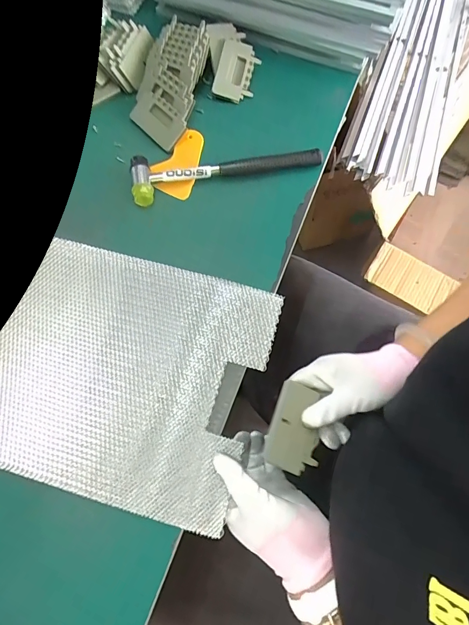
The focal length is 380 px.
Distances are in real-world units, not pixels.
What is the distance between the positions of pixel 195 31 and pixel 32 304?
1.386 ft

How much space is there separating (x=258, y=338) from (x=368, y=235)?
90.3 cm

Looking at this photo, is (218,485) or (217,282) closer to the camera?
(218,485)

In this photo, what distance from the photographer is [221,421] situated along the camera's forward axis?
0.386 m

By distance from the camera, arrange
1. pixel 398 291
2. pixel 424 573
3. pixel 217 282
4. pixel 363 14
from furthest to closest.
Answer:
pixel 398 291 > pixel 363 14 > pixel 217 282 > pixel 424 573

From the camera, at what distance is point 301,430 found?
38.7 cm

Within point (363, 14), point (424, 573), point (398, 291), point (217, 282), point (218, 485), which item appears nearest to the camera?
point (424, 573)

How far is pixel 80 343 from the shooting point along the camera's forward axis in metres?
0.411

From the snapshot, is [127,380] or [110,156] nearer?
[127,380]

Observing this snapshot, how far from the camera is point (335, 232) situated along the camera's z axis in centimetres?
119.7

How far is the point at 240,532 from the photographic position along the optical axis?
35.5 centimetres

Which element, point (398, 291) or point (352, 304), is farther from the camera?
point (398, 291)

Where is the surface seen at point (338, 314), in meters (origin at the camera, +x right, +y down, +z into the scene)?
(0.159, 0.003, 0.579)

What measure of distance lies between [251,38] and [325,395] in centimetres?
52.8

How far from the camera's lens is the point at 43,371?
40.0 centimetres

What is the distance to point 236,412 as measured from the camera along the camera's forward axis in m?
1.023

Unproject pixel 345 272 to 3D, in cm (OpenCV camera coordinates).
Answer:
(38.4, -13.8, 130.6)

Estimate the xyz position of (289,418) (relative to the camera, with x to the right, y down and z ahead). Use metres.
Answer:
(0.057, 0.109, 0.388)

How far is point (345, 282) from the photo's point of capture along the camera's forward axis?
65.4 centimetres

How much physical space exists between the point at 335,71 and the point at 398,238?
2.065 ft

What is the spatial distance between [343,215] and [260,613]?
101.5 cm

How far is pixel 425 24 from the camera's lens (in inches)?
41.42

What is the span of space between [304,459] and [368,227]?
3.082ft
